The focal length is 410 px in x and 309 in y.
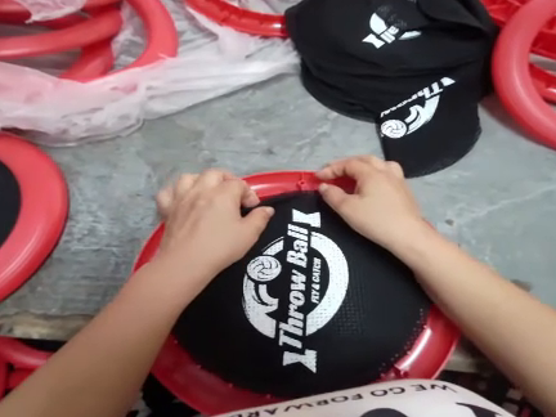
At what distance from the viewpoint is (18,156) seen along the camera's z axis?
429 mm

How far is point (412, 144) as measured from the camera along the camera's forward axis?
448 millimetres

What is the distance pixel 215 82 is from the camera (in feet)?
1.510

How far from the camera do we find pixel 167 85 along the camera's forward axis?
0.462m

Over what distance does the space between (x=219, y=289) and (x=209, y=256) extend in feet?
0.229

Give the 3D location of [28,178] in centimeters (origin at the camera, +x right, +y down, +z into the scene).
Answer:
(-25.3, -4.1, 41.8)

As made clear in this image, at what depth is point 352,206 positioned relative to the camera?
34.1 centimetres

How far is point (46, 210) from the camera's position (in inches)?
16.24

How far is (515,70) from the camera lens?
0.440 m

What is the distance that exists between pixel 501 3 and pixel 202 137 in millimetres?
435

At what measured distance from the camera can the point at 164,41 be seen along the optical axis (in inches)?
19.59

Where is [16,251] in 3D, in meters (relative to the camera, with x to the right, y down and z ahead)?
(-0.247, 0.053, 0.395)

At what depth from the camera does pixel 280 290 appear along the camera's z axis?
14.43 inches

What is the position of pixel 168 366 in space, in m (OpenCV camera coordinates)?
(-0.090, 0.171, 0.348)
